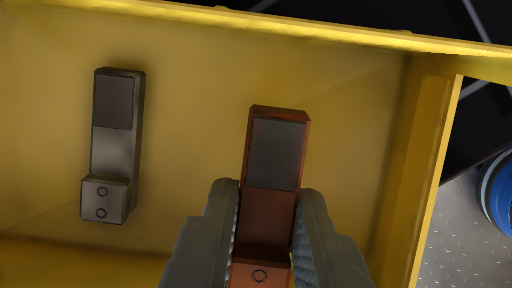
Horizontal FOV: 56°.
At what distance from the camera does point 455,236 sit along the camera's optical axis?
106.5 cm

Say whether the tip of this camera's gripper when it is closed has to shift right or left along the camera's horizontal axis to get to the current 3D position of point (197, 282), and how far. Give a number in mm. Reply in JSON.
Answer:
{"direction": "left", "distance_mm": 18}

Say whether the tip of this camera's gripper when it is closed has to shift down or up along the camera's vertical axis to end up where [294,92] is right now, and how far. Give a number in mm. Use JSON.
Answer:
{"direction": "up", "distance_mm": 56}

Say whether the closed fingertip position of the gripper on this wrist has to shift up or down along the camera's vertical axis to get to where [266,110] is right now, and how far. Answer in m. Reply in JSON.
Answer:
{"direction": "up", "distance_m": 0.041}

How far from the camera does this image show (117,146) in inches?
10.11

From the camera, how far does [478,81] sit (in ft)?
0.86

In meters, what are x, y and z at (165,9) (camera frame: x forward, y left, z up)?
(0.138, 0.026, 0.039)

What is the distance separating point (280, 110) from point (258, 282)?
67 mm

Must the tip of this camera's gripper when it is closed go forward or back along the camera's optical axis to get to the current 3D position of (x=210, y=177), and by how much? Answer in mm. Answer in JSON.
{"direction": "forward", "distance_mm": 70}

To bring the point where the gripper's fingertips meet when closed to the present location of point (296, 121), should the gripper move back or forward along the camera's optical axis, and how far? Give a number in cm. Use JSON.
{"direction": "back", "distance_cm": 2.5}

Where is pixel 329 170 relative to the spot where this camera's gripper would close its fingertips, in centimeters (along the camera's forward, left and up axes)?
(6.7, -3.8, 1.3)

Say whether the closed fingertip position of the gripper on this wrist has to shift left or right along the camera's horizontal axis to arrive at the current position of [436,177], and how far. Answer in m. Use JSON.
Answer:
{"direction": "right", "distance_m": 0.074}

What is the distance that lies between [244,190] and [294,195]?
2.0 cm

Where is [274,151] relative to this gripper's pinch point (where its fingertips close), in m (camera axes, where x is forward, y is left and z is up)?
(-0.023, -0.003, 0.025)

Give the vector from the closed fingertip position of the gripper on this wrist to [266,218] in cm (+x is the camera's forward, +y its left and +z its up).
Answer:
(-1.4, 0.0, -0.2)

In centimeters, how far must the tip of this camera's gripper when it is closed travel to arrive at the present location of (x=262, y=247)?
1.8

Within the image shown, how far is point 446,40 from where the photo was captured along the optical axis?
0.453ft

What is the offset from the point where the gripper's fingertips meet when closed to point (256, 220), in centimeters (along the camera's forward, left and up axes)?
(-1.4, 0.4, -0.3)

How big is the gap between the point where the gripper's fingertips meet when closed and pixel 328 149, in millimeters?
78

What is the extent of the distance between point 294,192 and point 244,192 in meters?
0.02
